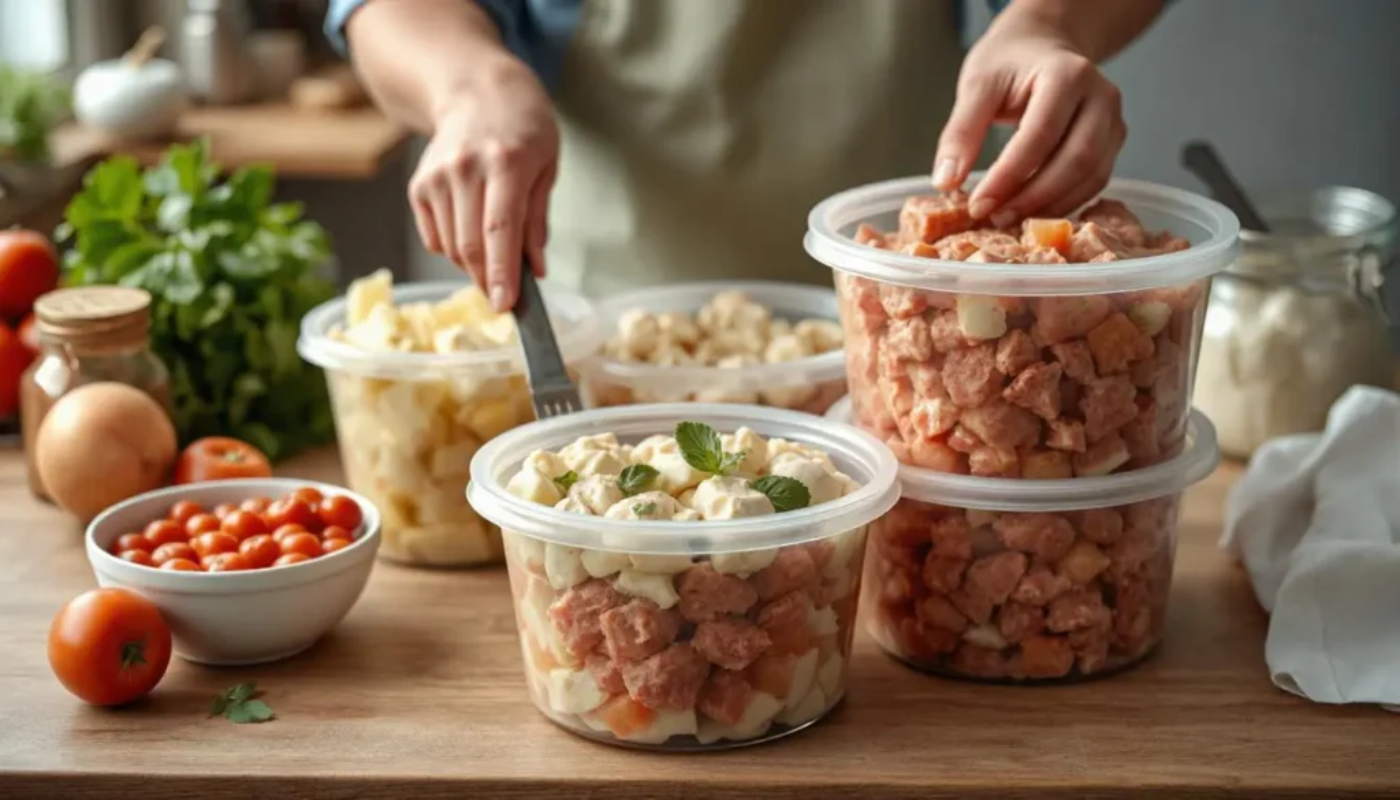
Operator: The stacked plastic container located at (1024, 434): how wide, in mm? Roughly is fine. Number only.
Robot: 187
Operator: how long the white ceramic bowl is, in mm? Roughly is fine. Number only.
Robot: 127
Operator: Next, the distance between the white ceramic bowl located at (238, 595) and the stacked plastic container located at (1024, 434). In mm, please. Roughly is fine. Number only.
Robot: 369
